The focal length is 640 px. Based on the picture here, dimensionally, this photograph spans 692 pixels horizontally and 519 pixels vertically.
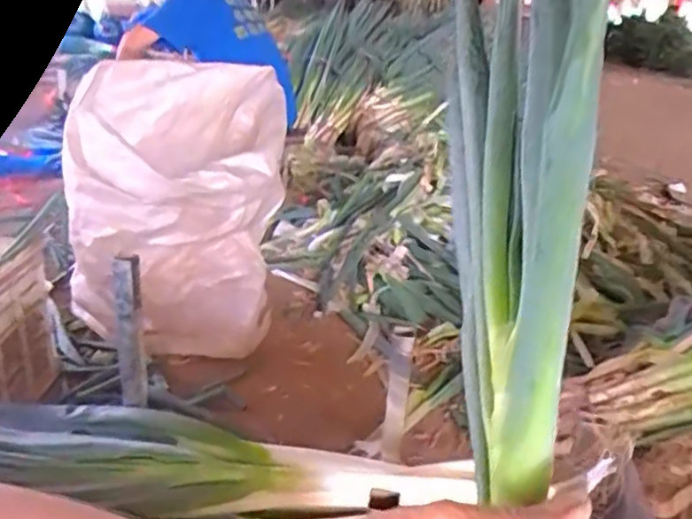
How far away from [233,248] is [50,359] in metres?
0.455

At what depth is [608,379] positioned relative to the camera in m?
1.121

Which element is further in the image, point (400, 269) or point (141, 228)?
point (400, 269)

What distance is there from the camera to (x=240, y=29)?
2352mm

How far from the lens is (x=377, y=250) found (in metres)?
1.795

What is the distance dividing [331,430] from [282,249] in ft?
2.902

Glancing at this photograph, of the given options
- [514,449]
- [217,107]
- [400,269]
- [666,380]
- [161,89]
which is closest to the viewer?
[514,449]

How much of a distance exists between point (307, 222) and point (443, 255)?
1.873 feet

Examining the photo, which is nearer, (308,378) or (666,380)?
(666,380)

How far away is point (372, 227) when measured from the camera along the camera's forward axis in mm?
1843

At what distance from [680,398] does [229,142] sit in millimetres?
1132

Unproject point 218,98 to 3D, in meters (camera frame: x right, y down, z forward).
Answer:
(-0.314, -0.396, 1.568)

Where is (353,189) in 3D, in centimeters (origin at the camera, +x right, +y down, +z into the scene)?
(2.6, -22.9, 209.9)

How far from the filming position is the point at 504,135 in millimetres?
365

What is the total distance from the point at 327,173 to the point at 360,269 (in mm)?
810

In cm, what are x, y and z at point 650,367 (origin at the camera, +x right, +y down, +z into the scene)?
(52.5, 18.5, 109.8)

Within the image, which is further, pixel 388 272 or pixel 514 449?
pixel 388 272

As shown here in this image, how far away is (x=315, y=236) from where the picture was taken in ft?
6.595

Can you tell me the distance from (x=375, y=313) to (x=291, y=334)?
22.0 cm

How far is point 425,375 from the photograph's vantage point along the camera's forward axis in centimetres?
140.1

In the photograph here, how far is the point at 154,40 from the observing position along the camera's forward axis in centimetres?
209.4

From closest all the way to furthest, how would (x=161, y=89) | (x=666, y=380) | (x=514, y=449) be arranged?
(x=514, y=449) < (x=666, y=380) < (x=161, y=89)

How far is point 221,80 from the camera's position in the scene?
1.553 m
